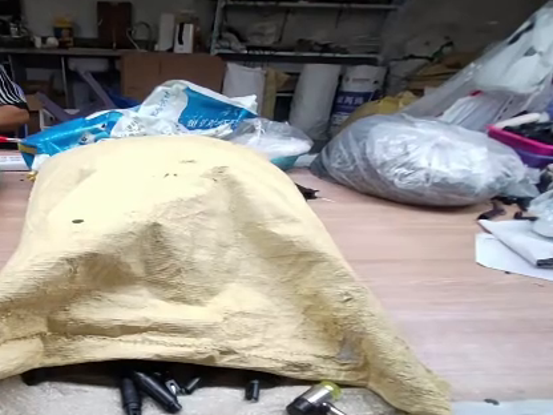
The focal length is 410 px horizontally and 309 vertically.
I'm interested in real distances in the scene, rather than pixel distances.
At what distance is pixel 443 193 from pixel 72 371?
886mm

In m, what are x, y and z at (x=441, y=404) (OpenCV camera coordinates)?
(0.153, 0.239, 0.396)

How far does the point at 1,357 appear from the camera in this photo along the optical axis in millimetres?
279

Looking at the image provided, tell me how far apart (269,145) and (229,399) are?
87.6 centimetres

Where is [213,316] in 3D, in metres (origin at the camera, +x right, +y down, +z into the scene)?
(-0.059, 0.144, 0.410)

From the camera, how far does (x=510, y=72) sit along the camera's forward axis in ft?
4.658

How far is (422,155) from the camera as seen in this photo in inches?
40.79

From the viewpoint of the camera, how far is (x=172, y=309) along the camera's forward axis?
40.3cm

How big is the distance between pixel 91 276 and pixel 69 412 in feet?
0.577

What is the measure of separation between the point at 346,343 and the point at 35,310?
32.6cm

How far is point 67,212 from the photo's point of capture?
397 millimetres

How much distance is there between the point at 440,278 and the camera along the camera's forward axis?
75.2cm

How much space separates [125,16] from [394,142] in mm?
3707

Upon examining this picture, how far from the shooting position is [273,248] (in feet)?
1.623

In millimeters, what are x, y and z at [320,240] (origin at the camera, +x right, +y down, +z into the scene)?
(46, 48, 491)

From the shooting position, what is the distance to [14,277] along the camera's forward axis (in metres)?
0.308

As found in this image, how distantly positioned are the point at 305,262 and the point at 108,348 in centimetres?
24.7

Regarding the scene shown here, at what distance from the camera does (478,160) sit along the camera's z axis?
1.026 m
